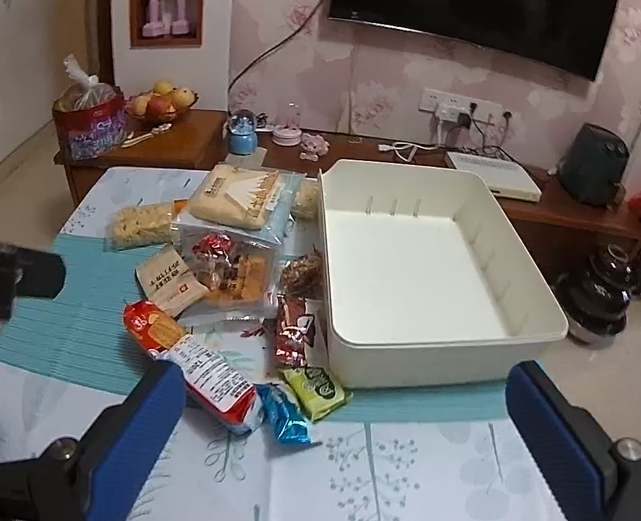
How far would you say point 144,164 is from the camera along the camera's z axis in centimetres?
104.5

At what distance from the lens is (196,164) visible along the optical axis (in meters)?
1.073

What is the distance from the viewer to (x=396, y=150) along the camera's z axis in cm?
145.0

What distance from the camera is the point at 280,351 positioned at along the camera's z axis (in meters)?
0.372

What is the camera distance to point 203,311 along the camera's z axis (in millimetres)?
402

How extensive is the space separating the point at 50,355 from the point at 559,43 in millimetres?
1670

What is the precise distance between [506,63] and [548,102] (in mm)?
258

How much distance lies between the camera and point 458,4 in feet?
3.627

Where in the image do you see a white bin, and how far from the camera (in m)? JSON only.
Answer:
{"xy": [430, 269], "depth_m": 0.517}

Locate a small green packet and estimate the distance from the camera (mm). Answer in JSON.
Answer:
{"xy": [316, 387], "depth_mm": 357}

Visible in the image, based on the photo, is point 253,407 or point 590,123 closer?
point 253,407

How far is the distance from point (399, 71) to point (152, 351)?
1.344m

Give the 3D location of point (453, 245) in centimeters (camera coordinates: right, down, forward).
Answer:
(19.1, -2.1, 55.7)

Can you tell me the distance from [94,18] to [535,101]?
286.5cm

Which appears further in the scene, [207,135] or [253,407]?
[207,135]

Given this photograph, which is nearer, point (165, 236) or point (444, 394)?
point (444, 394)

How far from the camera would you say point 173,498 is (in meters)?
0.274

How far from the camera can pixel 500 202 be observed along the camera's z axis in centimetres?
127.0

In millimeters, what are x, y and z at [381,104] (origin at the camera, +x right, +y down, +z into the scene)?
(227, -589, 1427)
